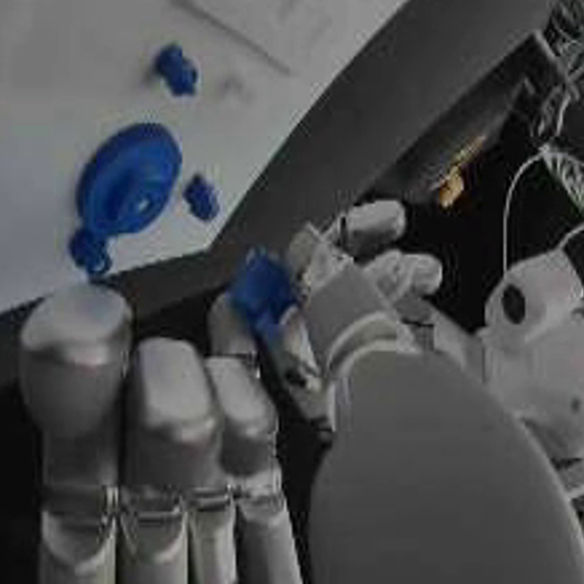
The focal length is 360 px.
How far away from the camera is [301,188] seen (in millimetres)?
447

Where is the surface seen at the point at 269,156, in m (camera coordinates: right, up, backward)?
(-0.019, 0.092, -0.304)

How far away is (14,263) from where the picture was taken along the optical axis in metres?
0.16

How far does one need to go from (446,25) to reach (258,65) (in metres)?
0.23

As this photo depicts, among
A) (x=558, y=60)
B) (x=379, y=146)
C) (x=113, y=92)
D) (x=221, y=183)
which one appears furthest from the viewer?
(x=558, y=60)

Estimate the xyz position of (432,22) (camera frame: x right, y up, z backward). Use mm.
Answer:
(126, 209, -302)

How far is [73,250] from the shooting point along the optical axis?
18.9cm

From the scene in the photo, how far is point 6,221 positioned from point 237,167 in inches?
6.70

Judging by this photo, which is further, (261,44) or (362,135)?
(362,135)

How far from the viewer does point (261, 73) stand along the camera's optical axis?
0.690ft

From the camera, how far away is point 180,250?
315mm

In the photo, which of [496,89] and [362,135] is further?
[496,89]

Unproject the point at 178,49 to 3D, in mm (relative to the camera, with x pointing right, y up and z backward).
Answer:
(-50, 90, -151)

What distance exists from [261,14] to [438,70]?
335mm

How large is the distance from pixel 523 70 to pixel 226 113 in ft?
4.19

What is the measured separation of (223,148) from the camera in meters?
0.25

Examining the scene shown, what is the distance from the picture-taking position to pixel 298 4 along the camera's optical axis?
17.4 cm

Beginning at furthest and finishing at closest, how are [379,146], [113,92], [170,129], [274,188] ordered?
1. [379,146]
2. [274,188]
3. [170,129]
4. [113,92]

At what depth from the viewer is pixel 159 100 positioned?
168 millimetres

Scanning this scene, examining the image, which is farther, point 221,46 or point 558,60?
point 558,60

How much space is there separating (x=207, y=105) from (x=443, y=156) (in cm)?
136.2

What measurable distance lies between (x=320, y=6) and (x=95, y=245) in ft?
0.54

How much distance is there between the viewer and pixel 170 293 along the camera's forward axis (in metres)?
0.40
